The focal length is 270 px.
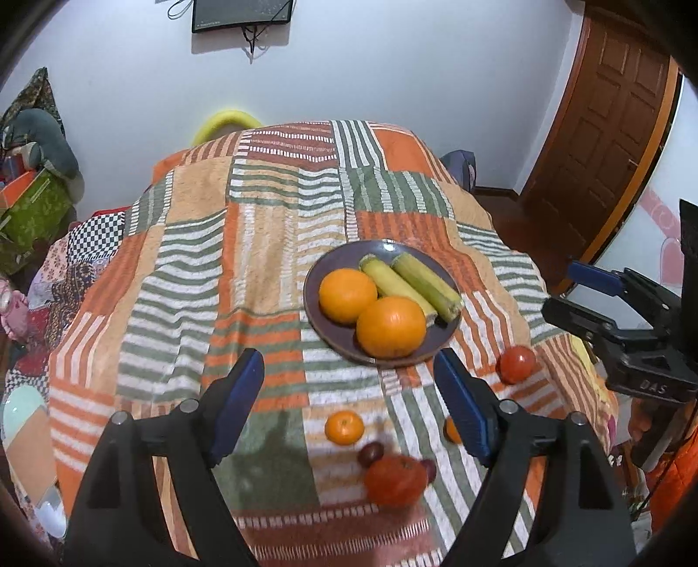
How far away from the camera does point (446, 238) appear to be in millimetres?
448

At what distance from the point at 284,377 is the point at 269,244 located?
183mm

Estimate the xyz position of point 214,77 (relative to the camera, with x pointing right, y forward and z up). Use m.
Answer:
(-0.573, 0.777, 0.863)

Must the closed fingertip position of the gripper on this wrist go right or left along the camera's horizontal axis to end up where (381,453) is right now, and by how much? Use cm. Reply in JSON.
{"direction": "right", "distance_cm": 2.8}

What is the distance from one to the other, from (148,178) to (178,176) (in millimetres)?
980

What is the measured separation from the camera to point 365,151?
20.78 inches

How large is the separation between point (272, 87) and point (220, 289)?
106.9 cm

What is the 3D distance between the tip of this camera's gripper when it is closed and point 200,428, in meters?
0.081

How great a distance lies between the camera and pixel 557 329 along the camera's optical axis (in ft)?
1.066

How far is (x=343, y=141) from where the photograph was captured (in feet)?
1.719

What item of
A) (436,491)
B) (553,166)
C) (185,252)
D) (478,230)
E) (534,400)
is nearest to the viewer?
(436,491)

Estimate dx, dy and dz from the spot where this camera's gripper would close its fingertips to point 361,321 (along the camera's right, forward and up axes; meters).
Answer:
(0.011, 0.115, -0.002)

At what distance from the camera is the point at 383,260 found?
364 millimetres

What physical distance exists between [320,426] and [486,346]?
21.4cm

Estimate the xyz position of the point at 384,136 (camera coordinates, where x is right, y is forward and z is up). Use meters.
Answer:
(0.082, 0.578, 0.351)

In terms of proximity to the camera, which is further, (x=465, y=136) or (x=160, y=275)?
(x=465, y=136)

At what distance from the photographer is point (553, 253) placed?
5.109ft

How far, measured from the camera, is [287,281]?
0.337 metres

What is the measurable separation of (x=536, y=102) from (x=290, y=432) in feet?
7.387

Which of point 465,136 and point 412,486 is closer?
point 412,486

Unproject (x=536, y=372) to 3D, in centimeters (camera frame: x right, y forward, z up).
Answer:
(24.5, 27.6, -11.9)

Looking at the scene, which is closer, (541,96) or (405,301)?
(405,301)

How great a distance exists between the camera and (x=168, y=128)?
2.817ft

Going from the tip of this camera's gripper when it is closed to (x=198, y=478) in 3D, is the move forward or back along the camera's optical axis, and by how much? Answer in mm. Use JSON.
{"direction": "back", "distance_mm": 86}

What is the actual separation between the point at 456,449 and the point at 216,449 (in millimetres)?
232

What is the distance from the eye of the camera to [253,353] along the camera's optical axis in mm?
107

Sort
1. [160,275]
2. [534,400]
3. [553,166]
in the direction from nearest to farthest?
[534,400], [160,275], [553,166]
